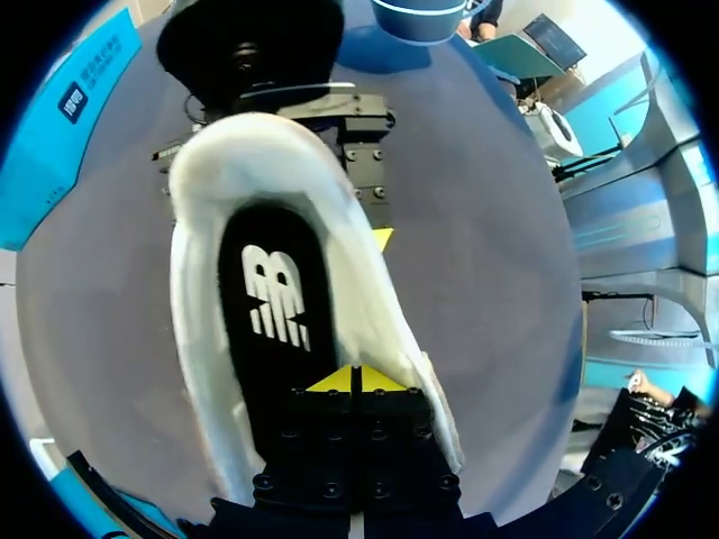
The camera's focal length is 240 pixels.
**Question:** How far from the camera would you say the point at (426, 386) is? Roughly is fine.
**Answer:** 9cm

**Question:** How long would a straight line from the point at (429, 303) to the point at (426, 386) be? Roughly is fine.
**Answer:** 10cm

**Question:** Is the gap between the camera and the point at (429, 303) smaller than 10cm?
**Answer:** No

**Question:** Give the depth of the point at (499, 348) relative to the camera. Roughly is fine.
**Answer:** 19cm

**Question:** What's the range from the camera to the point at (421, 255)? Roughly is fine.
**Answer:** 18cm

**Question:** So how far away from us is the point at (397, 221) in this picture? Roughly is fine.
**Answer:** 18cm

